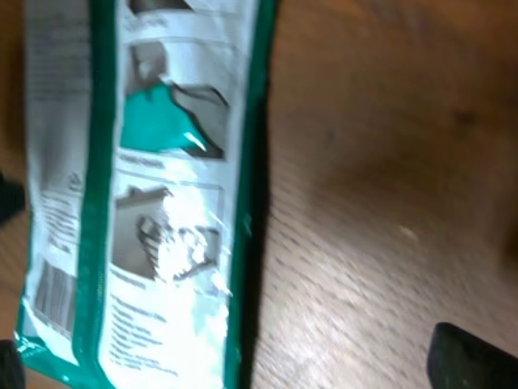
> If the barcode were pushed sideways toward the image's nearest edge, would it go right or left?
left
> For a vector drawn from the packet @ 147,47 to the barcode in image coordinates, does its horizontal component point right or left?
left
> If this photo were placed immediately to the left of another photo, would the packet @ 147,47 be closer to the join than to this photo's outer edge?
no
